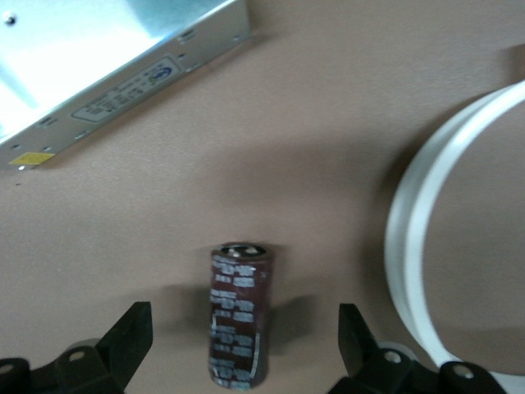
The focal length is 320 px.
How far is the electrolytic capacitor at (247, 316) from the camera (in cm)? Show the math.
True size ≈ 2.6 cm
Edges: (211, 315), (268, 317)
Apparent size = √((268 - 211)² + (317 - 315)²) = 57 px
Depth = focal length · true size / apparent size = 320 · 2.6 / 57 = 14.6 cm
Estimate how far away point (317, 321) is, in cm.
16.7
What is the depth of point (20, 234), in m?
0.162
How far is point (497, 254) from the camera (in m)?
0.162
